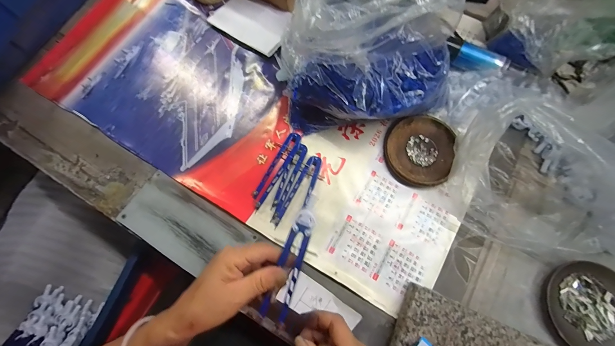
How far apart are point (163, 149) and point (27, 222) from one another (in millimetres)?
392

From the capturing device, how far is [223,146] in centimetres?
44.1

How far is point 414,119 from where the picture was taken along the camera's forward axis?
1.408 feet

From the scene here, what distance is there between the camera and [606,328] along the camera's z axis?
34.8cm

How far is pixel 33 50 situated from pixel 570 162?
930 millimetres

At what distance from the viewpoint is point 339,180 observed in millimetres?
418

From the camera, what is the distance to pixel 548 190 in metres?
0.398

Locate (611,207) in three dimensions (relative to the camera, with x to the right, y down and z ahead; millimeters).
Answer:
(389, 44, 339)

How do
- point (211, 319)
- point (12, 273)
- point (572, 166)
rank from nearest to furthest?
point (211, 319)
point (572, 166)
point (12, 273)

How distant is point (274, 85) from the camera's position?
1.541 feet

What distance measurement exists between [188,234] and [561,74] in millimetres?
675

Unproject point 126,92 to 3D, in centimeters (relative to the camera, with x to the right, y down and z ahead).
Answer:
(-32.3, -14.3, 47.2)

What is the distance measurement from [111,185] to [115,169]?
0.086 feet

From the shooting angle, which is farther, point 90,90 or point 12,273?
point 12,273

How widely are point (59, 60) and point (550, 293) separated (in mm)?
883

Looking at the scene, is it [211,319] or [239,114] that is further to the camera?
[239,114]

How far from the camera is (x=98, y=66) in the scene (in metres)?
0.489

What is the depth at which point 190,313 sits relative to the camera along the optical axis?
0.250 metres

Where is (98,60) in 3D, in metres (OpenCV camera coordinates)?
(-0.389, -0.211, 0.494)

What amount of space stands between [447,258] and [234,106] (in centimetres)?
41.2

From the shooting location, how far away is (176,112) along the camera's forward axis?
1.505 feet

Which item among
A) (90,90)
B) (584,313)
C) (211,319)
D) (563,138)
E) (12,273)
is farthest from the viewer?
(12,273)

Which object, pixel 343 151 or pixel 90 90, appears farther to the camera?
pixel 90 90
